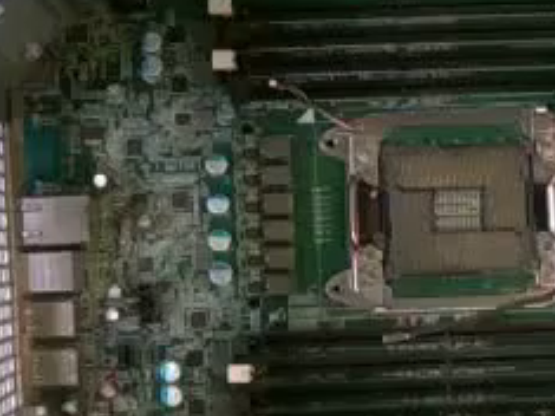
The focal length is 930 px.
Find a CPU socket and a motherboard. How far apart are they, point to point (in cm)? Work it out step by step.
CPU socket: pixel (464, 199), depth ≈ 35.3 cm
Motherboard: pixel (428, 270), depth ≈ 35.3 cm
Gap across the image ≈ 3.0 cm
Depth gap = 35.3 − 35.3 = 0.0 cm
Straight-line distance = √(gap across the image² + depth gap²) = √(3.0² + 0.0²) = 3.0 cm
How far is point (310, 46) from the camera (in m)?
0.353
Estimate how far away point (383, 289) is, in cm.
35.4
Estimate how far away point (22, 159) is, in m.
0.341
